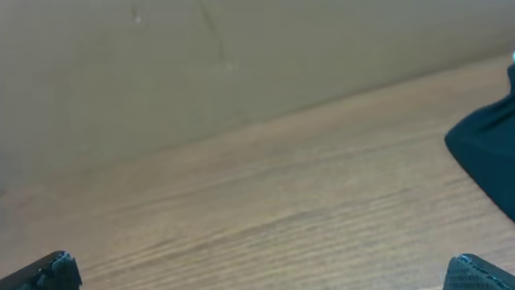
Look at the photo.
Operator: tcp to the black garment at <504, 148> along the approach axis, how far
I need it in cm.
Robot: 26.2 centimetres
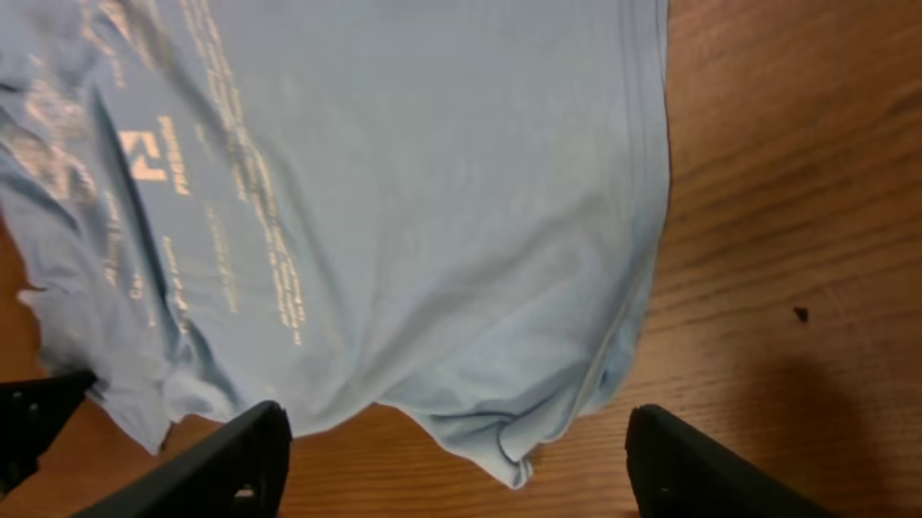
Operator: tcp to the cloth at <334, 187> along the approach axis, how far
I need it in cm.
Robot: 20.5 centimetres
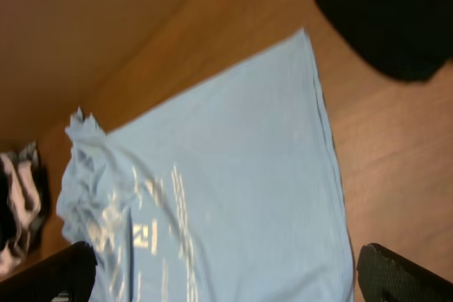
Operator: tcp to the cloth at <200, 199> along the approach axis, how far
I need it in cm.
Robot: 31.7 centimetres
